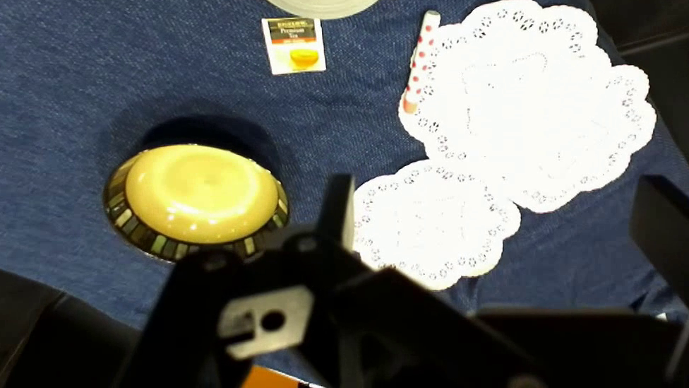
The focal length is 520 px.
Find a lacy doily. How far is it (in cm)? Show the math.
Position in the image: (536, 116)
Edges: (456, 170), (597, 35)
Size in pixels = sqrt((597 - 456)^2 + (170 - 35)^2) = 195 px
Actual size: about 23.7 cm
Distance = focal length * actual size / size in pixels = 520 * 23.7 / 195 = 63.2 cm
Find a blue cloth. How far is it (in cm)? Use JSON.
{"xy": [99, 28], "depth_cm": 49.8}
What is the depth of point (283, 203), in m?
0.615
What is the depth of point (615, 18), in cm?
145.3
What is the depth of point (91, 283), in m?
0.719
